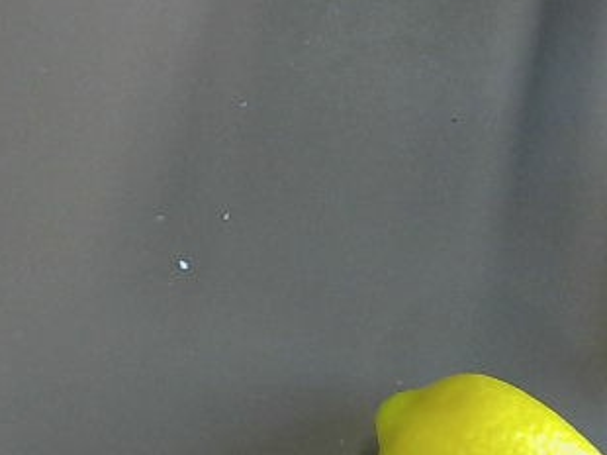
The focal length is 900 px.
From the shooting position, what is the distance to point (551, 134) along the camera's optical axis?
34.0 centimetres

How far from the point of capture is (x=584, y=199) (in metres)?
0.337

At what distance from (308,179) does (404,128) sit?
0.041m

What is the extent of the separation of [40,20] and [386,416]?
198 mm

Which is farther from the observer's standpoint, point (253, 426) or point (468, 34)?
point (468, 34)

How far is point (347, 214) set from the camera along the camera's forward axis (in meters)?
0.335

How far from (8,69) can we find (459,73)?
17.2 cm

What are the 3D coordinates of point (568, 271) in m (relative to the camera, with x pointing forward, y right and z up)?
(0.333, 0.096, -0.016)

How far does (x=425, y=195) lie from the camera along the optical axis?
0.337m

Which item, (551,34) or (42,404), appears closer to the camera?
(42,404)

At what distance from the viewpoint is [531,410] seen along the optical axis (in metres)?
0.276

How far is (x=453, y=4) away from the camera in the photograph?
348 millimetres

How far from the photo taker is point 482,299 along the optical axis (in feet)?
1.088

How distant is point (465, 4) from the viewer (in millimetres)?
348

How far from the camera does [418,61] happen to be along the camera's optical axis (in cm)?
34.4

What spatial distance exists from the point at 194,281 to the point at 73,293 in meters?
0.045

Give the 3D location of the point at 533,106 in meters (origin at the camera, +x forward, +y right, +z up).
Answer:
(0.342, 0.086, 0.045)

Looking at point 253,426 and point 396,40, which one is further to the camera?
point 396,40

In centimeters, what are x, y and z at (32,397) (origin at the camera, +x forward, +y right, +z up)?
(32.5, -9.8, -6.1)

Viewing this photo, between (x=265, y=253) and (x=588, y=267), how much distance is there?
0.117 meters

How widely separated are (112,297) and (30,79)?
0.295ft
